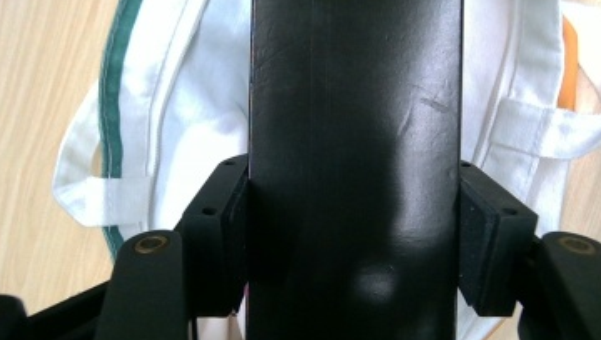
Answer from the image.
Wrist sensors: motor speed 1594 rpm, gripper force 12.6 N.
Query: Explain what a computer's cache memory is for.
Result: Cache memory keeps frequently used data close to the processor so it can be accessed faster.
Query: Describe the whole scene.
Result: A black, box-like object with a slightly shiny, scuffed surface sits between two black gripper fingers. Beneath it is a white fabric item with green trim, resting on a light wood-grain surface. Part of something orange shows near the right edge.
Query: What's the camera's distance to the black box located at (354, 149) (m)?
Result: 0.075 m
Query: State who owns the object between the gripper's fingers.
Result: Can't tell from the photo.
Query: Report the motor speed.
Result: The motor speed is 1594 rpm.
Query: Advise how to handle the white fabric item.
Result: Avoid snagging its loops.
